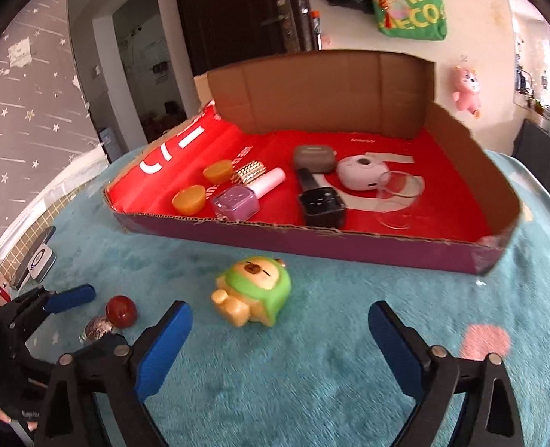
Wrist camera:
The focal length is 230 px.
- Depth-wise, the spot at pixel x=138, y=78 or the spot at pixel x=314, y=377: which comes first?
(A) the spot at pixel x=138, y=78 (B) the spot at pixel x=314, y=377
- (B) the spot at pixel x=314, y=377
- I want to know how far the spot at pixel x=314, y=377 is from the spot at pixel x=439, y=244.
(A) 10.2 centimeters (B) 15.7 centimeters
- (A) 10.2 centimeters
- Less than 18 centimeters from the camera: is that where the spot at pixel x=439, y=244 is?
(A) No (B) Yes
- (B) Yes
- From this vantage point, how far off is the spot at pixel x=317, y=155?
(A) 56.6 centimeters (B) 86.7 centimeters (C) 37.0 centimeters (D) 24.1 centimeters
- (D) 24.1 centimeters
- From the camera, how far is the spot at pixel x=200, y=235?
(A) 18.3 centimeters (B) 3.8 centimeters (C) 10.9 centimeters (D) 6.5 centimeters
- (A) 18.3 centimeters
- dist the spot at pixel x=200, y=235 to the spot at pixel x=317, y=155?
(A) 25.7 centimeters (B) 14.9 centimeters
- (B) 14.9 centimeters
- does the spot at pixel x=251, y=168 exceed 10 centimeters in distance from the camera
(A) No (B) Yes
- (B) Yes
